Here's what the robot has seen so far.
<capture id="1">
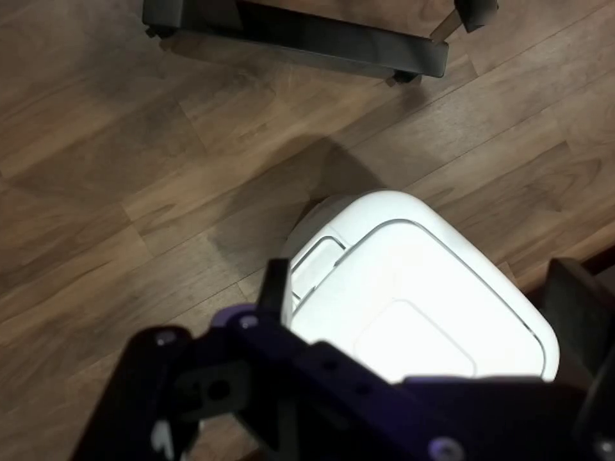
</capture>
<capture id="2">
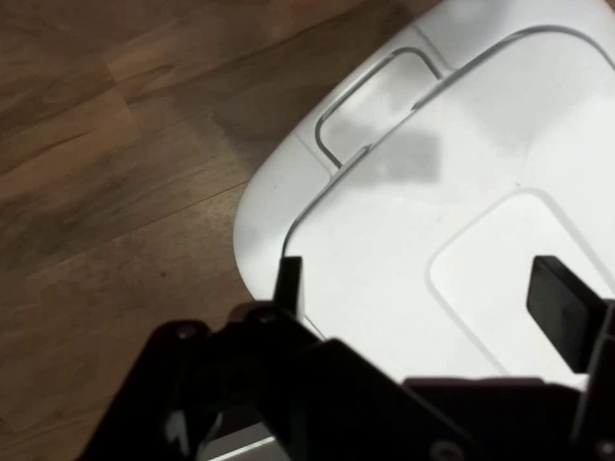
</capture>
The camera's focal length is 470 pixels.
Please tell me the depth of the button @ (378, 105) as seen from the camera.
0.305 m

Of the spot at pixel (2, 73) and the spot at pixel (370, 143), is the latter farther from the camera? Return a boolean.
false

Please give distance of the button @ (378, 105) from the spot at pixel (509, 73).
0.085 m

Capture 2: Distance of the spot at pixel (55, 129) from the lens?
0.940 m

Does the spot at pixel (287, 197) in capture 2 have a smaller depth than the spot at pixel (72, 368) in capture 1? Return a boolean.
true

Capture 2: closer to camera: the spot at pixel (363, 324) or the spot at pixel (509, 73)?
the spot at pixel (509, 73)

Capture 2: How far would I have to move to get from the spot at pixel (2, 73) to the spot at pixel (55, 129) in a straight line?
0.133 m

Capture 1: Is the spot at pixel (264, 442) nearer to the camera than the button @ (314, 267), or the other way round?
the spot at pixel (264, 442)

